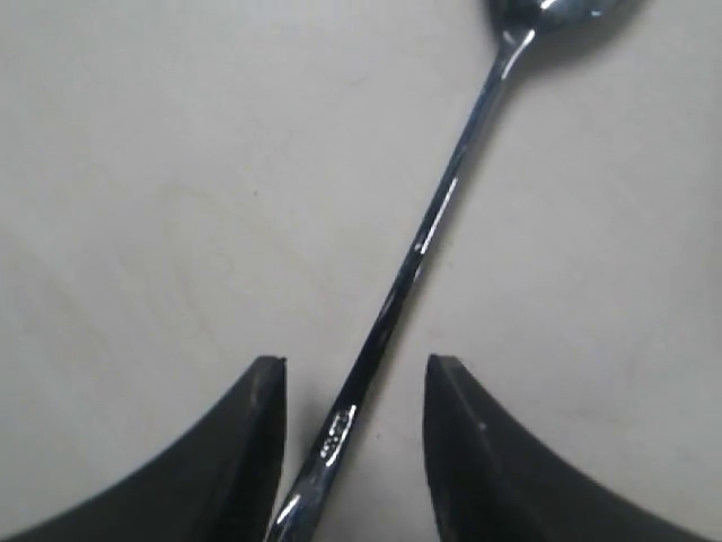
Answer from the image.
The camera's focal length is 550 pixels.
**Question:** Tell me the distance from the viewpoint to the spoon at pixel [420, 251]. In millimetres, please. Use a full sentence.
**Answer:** The spoon at pixel [420, 251] appears at a camera distance of 134 mm.

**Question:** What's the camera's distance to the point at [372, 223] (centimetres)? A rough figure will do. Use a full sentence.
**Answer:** The point at [372, 223] has a depth from the camera of 14 cm.

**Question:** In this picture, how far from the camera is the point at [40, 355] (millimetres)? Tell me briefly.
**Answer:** The depth of the point at [40, 355] is 153 mm.

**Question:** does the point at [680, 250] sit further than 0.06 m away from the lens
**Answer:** Yes

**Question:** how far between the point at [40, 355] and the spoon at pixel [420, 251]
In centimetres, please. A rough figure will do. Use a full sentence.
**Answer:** The segment joining the point at [40, 355] and the spoon at pixel [420, 251] has a length of 11 cm.

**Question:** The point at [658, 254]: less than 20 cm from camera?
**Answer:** Yes

